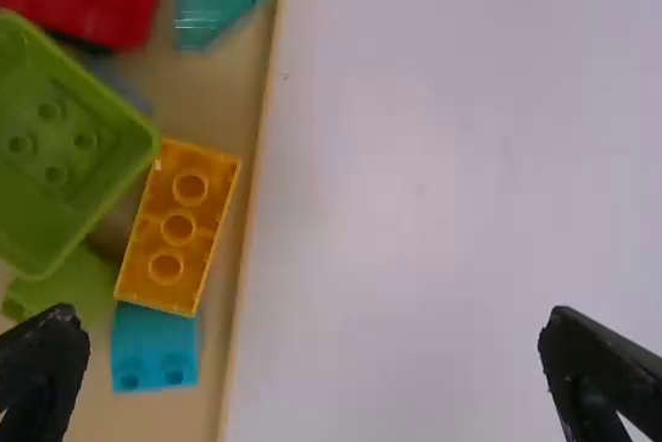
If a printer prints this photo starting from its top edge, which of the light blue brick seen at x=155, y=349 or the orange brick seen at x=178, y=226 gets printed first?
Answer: The orange brick
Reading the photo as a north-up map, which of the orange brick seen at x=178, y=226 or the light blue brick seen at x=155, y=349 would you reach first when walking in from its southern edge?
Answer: The light blue brick
